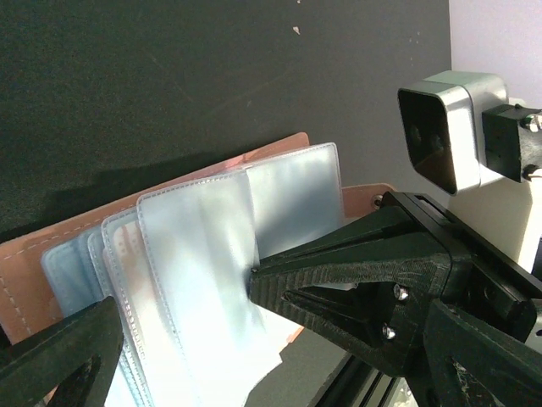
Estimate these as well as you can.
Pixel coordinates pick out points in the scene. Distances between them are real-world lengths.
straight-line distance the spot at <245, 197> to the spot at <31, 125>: 3 in
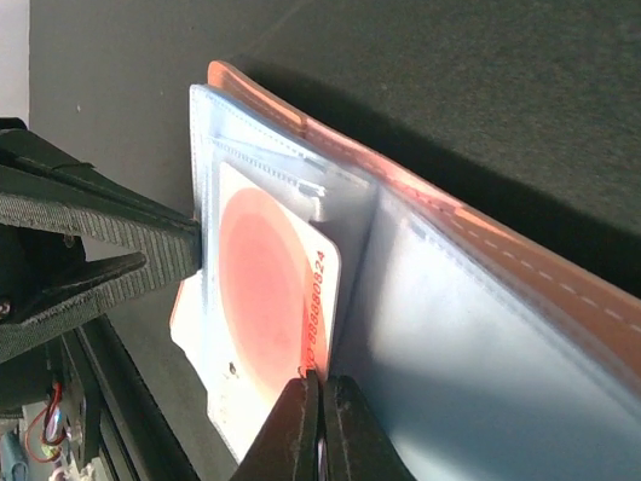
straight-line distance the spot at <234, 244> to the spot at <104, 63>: 8 in
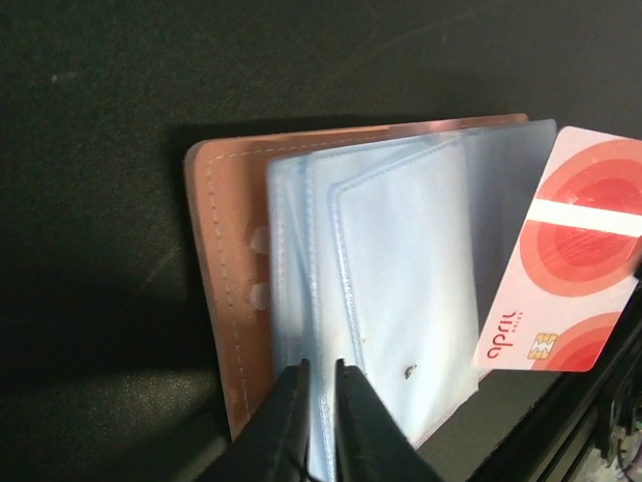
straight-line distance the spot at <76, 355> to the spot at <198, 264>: 1 in
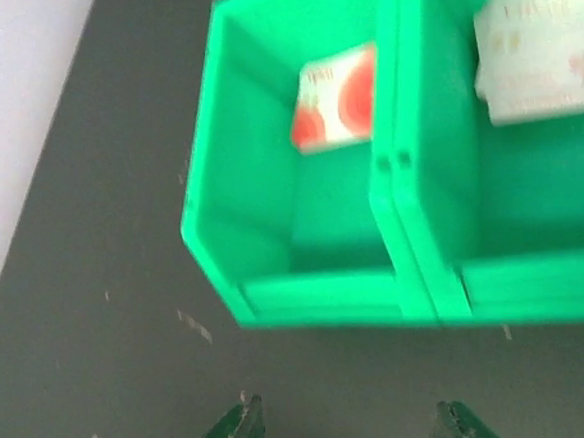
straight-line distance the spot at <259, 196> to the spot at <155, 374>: 6 in
